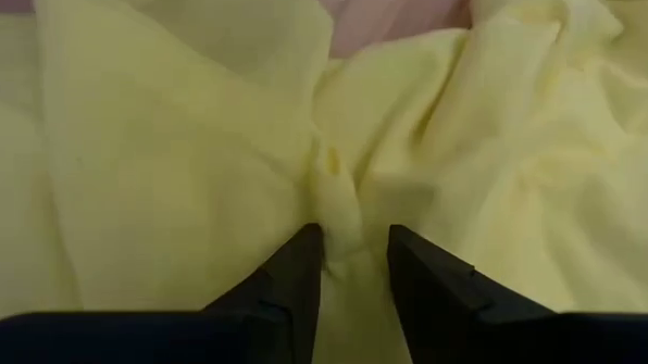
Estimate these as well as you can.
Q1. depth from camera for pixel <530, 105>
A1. The range from the camera to pixel <530, 105> is 12.8 centimeters.

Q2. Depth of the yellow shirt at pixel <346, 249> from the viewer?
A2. From the lens, the yellow shirt at pixel <346, 249> is about 10.8 centimeters away.

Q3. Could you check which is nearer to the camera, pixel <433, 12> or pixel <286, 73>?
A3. Of pixel <286, 73> and pixel <433, 12>, the one nearer the lens is pixel <286, 73>.

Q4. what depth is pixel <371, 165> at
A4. The depth of pixel <371, 165> is 11.8 centimeters.

